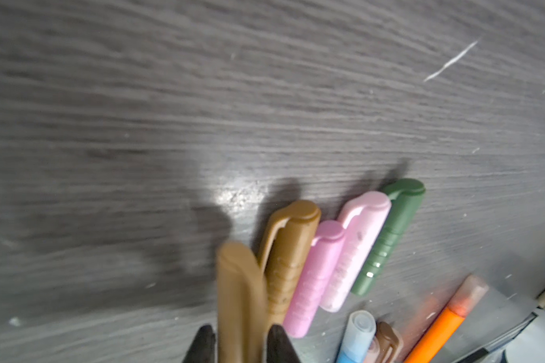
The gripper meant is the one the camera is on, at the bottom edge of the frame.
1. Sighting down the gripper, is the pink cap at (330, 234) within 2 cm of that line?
no
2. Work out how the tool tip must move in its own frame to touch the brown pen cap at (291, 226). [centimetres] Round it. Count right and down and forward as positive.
(2, -4, 1)
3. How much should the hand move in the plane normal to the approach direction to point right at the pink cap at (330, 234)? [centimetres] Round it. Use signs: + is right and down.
(4, -3)
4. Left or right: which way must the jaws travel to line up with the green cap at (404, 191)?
right
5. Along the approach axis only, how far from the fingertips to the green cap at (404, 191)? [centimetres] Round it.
4
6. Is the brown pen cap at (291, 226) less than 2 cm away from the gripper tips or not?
no
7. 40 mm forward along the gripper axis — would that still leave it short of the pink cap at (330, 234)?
no
